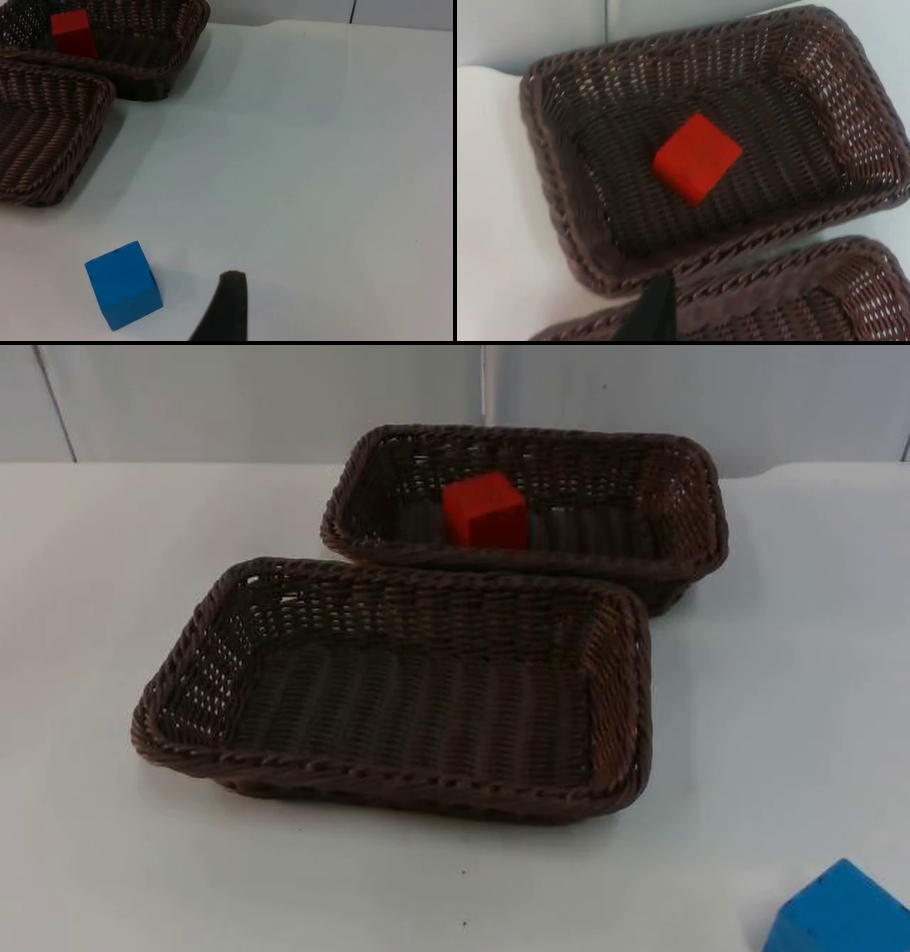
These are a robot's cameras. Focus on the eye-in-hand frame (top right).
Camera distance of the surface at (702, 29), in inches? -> About 14.8 inches.
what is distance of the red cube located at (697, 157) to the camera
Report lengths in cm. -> Maybe 33.9 centimeters.
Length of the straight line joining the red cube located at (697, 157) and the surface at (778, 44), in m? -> Roughly 0.152 meters in a straight line.
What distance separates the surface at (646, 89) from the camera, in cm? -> The surface at (646, 89) sits about 39.5 centimeters away.
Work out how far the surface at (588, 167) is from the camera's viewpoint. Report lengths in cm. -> 38.1 centimeters from the camera.
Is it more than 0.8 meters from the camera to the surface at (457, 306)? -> No.
